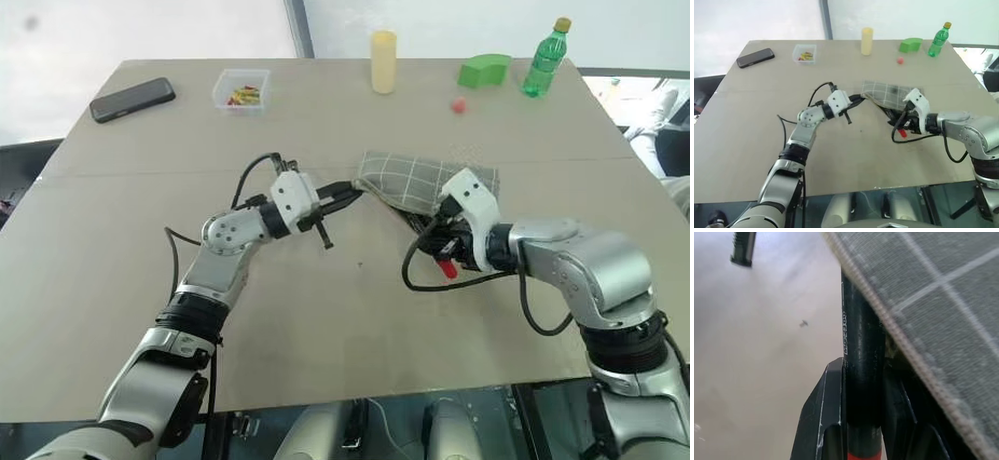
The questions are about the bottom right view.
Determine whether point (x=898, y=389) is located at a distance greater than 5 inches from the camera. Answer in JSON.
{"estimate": false}
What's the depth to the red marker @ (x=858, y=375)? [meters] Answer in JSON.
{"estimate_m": 0.073}
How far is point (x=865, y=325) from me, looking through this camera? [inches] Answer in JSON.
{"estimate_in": 2.7}
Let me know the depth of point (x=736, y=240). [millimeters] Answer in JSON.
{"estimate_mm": 170}
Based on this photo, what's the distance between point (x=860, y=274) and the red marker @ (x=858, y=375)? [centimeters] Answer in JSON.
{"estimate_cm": 3.7}
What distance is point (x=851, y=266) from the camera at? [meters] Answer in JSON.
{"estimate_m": 0.062}
